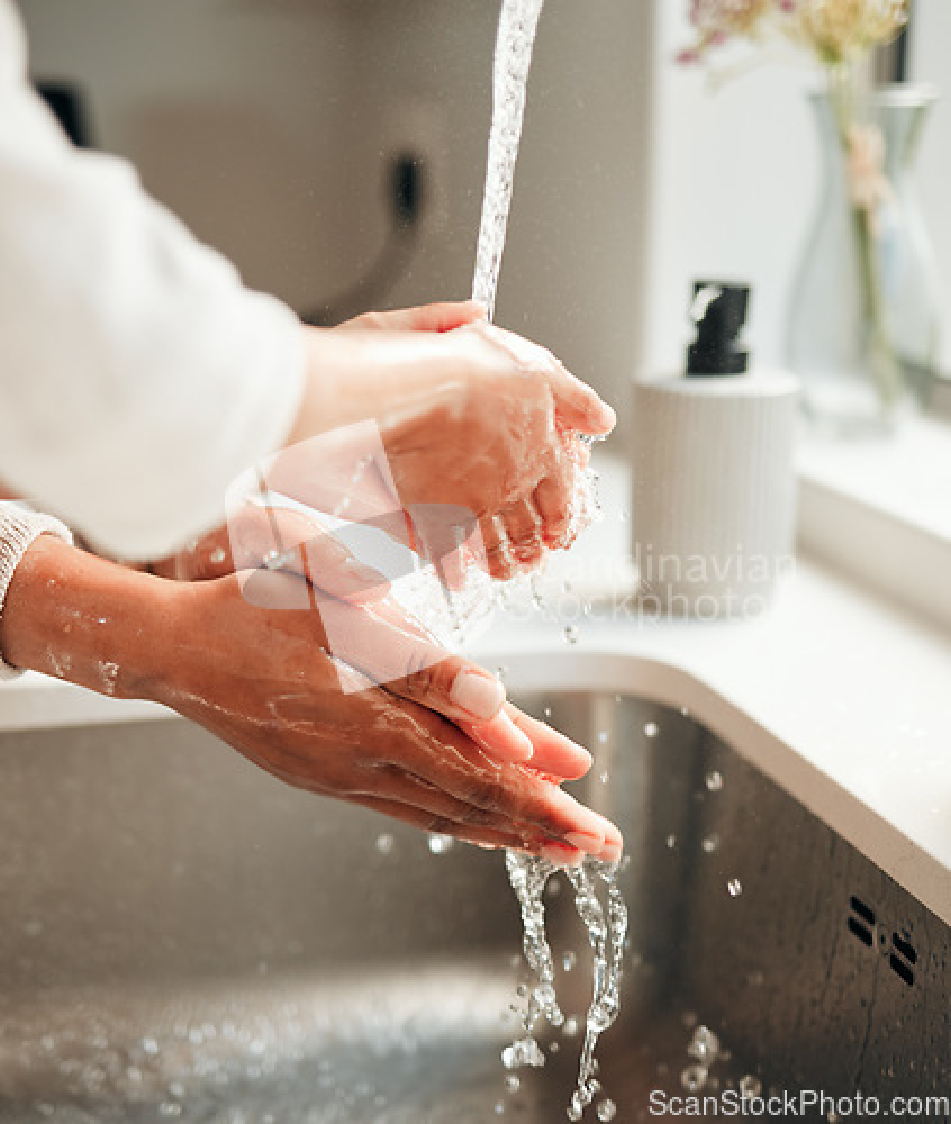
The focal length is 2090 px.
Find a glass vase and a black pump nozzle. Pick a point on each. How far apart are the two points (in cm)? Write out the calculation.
Glass vase: pixel (866, 268), depth ≈ 120.6 cm
Black pump nozzle: pixel (718, 329), depth ≈ 101.5 cm
Offset across the image ≈ 12.1 cm
Depth offset = 120.6 - 101.5 = 19.1 cm
Distance = √(offset across the image² + depth offset²) = √(12.1² + 19.1²) = 22.6 cm
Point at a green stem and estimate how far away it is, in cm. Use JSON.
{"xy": [866, 250], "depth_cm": 120.6}
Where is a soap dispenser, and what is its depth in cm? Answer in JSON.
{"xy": [713, 470], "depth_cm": 102.4}
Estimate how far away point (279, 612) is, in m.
0.818
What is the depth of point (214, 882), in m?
1.073
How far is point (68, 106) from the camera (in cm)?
116.3
